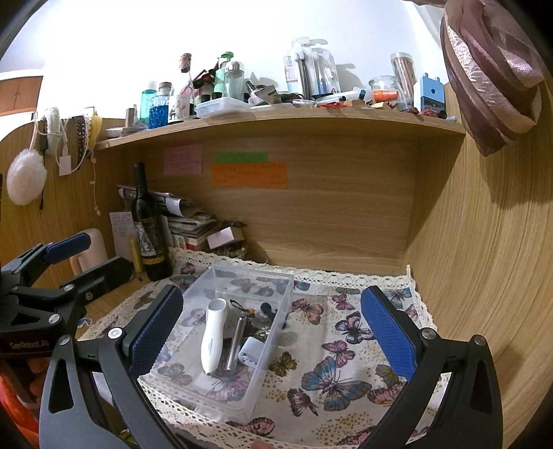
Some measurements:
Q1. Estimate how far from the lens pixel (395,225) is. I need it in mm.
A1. I'd say 450 millimetres.

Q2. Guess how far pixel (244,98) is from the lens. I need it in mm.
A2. About 374 millimetres.

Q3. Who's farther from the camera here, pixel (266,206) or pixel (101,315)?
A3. Probably pixel (266,206).

